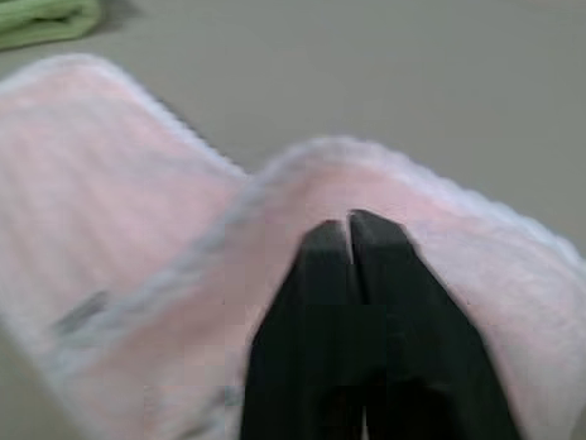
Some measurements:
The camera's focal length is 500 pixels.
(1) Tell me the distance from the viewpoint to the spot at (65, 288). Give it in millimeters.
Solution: That's 188 millimeters.
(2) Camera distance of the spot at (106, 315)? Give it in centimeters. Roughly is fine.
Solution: Depth: 17 centimeters.
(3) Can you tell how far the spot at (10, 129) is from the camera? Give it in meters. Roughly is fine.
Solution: The camera is 0.27 meters from the spot at (10, 129).
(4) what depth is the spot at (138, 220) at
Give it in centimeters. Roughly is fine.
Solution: 21 centimeters or so.
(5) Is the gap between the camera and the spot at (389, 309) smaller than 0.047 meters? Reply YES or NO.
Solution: NO
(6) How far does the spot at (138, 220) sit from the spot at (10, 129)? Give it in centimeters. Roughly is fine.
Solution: Roughly 12 centimeters.
